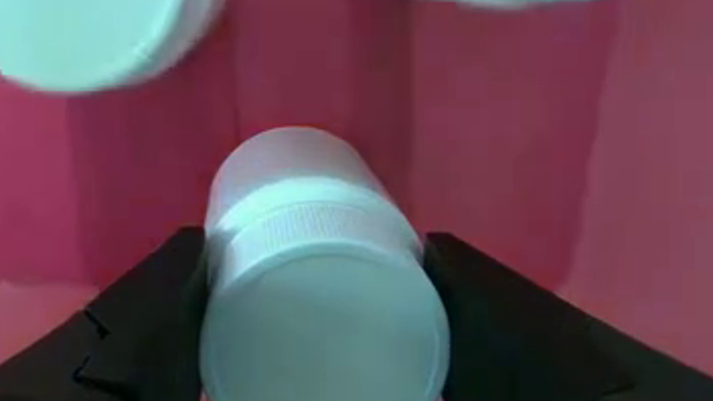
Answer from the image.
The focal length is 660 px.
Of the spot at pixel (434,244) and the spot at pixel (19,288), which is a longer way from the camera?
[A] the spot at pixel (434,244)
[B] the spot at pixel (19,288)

B

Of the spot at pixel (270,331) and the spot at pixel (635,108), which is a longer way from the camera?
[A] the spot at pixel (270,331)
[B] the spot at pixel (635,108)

B

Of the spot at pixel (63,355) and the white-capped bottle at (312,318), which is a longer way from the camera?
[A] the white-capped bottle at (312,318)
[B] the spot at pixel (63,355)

A

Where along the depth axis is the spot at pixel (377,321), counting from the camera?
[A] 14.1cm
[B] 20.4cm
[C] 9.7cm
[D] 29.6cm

C

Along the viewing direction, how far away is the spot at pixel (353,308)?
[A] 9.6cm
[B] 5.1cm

A

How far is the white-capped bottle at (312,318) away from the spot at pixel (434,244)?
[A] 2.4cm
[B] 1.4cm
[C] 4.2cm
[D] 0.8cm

A

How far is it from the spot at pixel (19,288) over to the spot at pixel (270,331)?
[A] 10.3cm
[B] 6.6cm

A

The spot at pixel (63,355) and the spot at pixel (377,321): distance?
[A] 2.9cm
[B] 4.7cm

B

